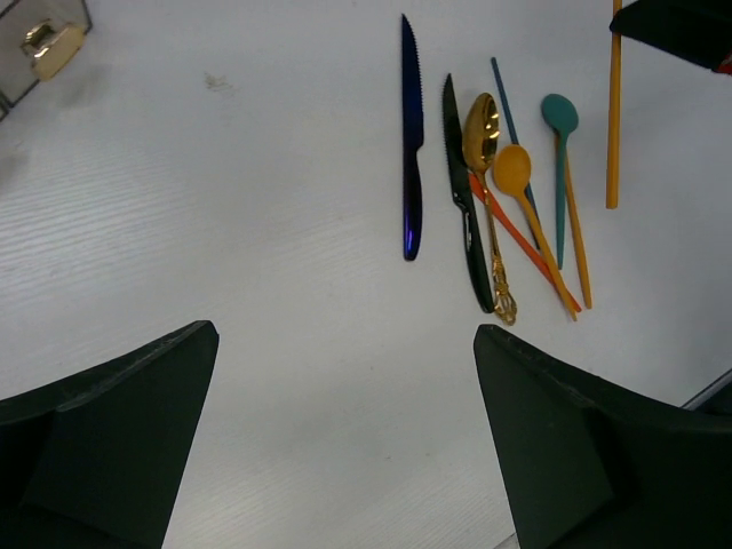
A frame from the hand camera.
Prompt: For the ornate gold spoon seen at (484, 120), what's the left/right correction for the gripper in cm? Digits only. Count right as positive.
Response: 10.7

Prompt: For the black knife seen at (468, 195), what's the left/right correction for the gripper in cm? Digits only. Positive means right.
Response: 9.7

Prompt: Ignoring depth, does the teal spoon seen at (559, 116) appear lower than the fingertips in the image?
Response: no

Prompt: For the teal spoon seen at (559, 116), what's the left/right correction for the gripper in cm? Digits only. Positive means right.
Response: 19.6

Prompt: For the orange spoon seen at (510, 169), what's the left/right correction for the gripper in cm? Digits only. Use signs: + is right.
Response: 13.8

